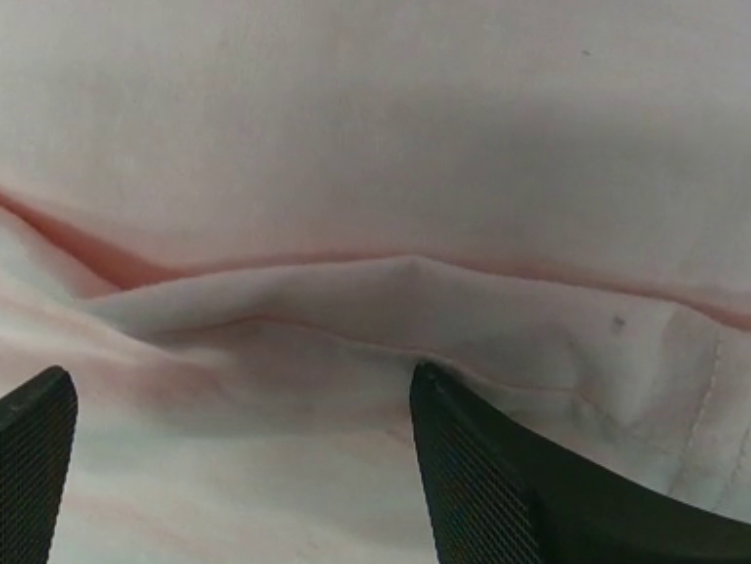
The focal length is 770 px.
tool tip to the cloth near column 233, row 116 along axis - 3 cm
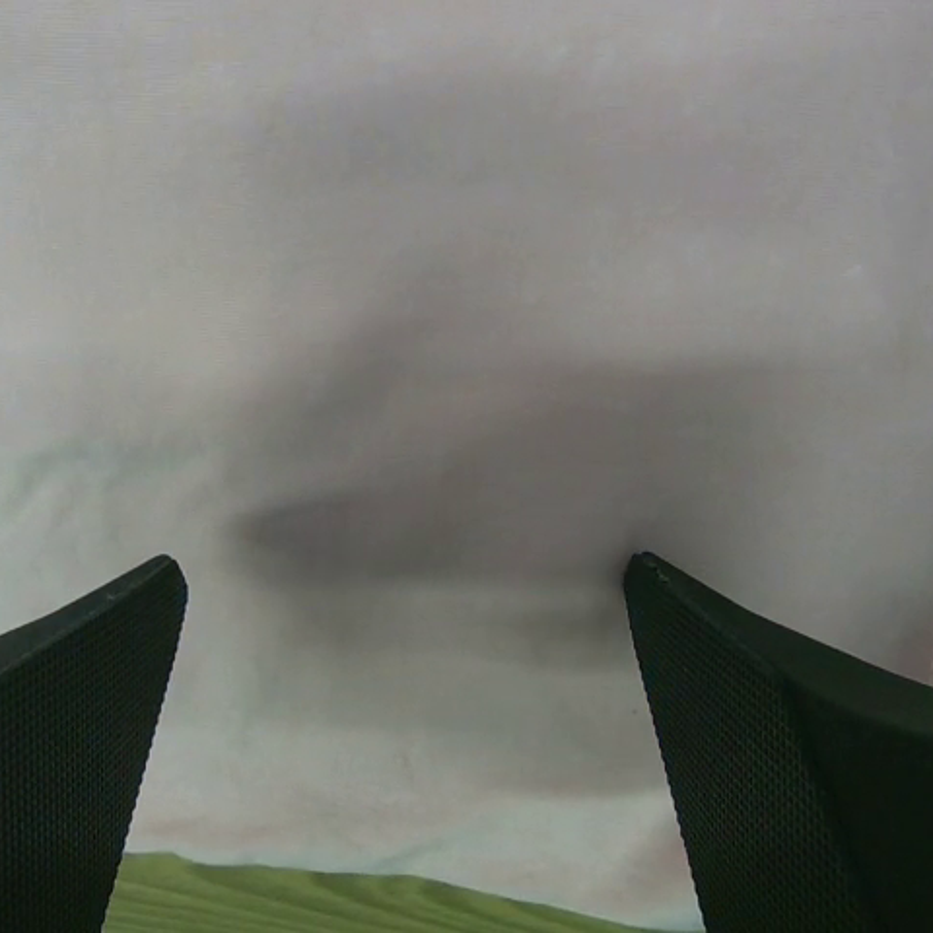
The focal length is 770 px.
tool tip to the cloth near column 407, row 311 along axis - 3 cm
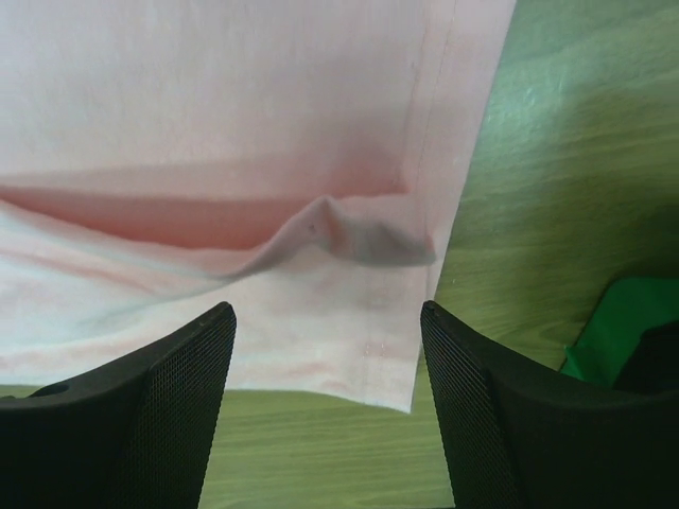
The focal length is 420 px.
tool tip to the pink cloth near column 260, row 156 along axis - 4 cm
